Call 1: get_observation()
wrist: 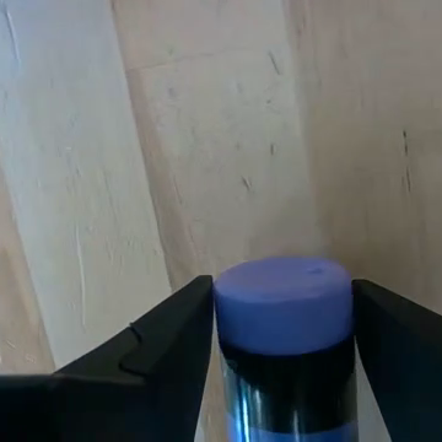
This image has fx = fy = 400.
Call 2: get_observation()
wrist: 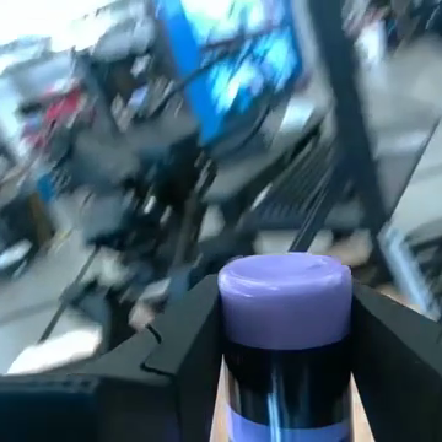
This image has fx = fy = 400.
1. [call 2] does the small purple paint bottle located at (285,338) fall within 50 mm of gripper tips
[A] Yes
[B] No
A
